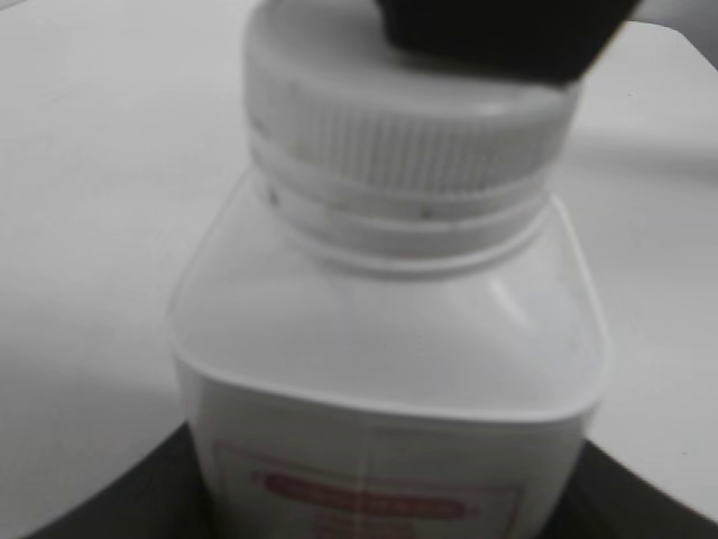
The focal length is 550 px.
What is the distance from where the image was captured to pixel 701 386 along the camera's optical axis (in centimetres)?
17.9

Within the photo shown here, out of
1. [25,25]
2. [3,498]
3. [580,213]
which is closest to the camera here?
[3,498]

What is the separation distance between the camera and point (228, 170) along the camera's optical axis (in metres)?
0.252

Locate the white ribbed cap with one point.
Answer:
(393,135)

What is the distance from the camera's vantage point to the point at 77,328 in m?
0.171

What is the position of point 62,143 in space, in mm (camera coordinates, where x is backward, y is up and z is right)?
(-262, 51, -140)

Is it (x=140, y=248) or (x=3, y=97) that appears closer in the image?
(x=140, y=248)

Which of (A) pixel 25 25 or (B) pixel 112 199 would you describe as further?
(A) pixel 25 25

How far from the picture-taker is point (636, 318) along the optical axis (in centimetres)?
20.3

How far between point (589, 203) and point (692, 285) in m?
0.063

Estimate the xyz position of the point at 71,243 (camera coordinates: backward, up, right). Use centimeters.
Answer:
(-20.4, 0.3, -10.5)

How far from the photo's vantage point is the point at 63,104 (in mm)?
295

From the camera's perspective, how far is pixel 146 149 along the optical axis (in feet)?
0.861

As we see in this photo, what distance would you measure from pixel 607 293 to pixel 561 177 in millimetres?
90

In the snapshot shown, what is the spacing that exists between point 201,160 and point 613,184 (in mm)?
203

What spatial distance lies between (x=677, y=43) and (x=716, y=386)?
40.2 centimetres

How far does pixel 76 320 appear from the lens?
0.173 m

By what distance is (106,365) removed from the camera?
16.0 cm
